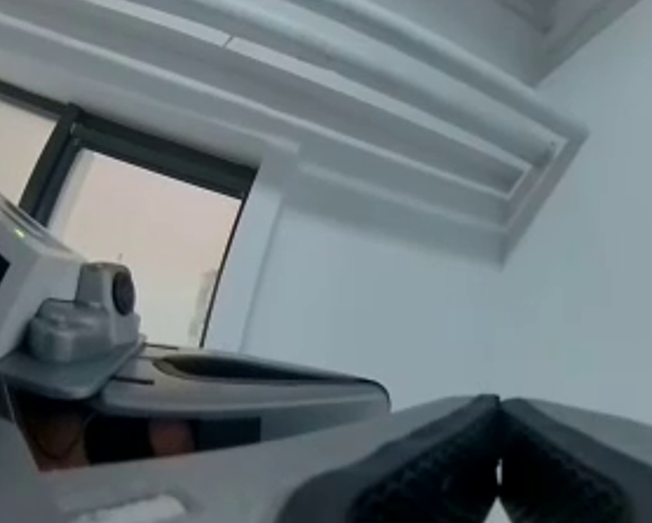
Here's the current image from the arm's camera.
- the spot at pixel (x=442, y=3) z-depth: 1.57m
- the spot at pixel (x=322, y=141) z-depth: 1.40m
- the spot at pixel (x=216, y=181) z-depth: 1.54m
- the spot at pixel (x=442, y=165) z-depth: 1.45m
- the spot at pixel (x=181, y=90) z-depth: 1.35m
